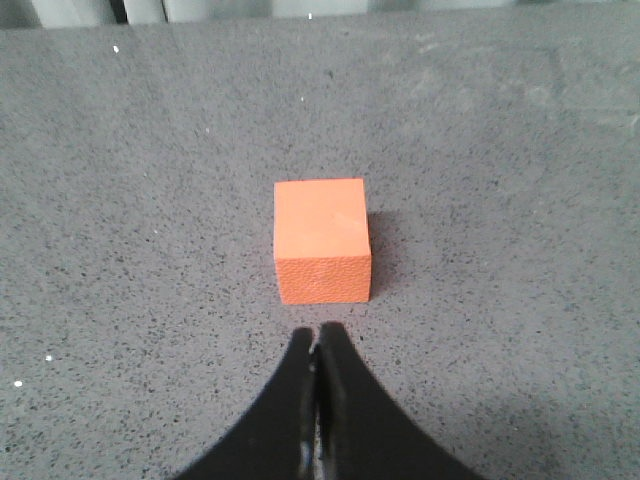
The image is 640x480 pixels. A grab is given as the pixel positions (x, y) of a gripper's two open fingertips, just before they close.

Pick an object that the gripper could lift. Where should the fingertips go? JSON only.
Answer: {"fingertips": [[263, 246], [381, 242]]}

